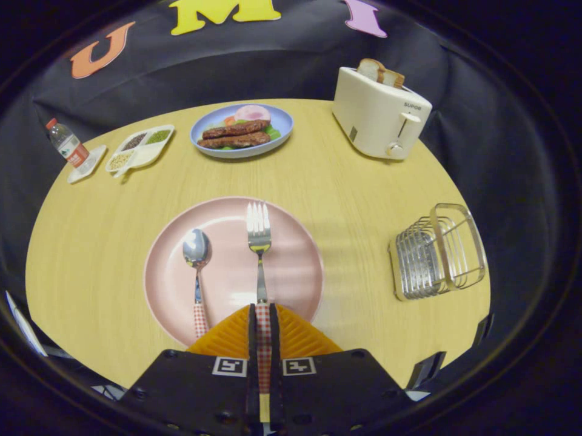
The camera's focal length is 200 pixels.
Is the spot at pixel (x=309, y=192) further back in the scene than the fork seen at (x=259, y=242)? (yes/no)
yes
How far is the spot at pixel (x=361, y=308) to the pink plate seen at (x=294, y=278)? A rough figure will do. Answer in a sentence.
The spot at pixel (x=361, y=308) and the pink plate seen at (x=294, y=278) sit about 0.10 m from each other.
Is the gap between the camera and the spot at pixel (x=212, y=192) smaller than 0.4 m? (yes/no)
yes
Tell me the distance between the camera and the pink plate seen at (x=294, y=278). A rough figure will do. Answer in a sentence.
The camera sees the pink plate seen at (x=294, y=278) at a depth of 0.21 m.
